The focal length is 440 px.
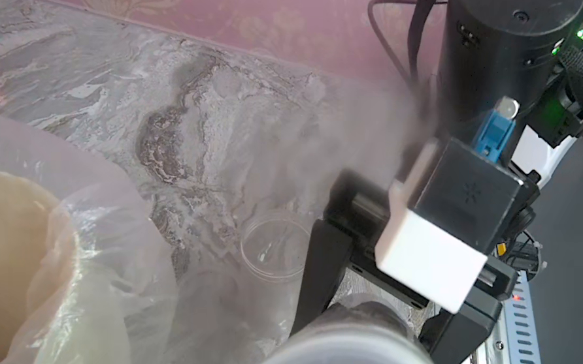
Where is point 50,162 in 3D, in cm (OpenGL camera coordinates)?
(-10.2, 0.7, -23.0)

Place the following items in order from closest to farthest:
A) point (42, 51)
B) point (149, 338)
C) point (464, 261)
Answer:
point (464, 261)
point (149, 338)
point (42, 51)

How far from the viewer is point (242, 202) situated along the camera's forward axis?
555 mm

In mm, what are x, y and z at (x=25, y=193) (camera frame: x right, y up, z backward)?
(-111, -6, -227)

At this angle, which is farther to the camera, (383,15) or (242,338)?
(383,15)

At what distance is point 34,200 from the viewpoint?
22.6 cm

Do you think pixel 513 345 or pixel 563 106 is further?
pixel 513 345

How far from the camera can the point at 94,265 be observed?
208 mm

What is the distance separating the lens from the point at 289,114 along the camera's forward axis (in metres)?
0.652

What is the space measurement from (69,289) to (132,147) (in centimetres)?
41.4

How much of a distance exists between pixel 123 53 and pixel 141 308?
0.526 metres

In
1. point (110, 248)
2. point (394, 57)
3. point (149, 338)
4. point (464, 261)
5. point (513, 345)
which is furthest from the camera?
point (394, 57)

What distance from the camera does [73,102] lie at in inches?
24.59

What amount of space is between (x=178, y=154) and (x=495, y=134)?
1.619ft

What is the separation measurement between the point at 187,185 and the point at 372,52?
14.71 inches

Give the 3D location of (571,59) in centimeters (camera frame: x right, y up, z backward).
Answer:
(16.2, 6.8, -22.9)

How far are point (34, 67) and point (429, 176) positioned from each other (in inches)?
25.13

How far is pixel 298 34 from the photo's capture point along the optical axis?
753 millimetres

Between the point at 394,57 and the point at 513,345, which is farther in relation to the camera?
the point at 394,57

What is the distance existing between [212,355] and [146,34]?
0.461 metres

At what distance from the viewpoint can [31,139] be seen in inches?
9.43

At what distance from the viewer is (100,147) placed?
1.929ft

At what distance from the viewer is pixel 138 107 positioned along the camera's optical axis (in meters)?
0.630
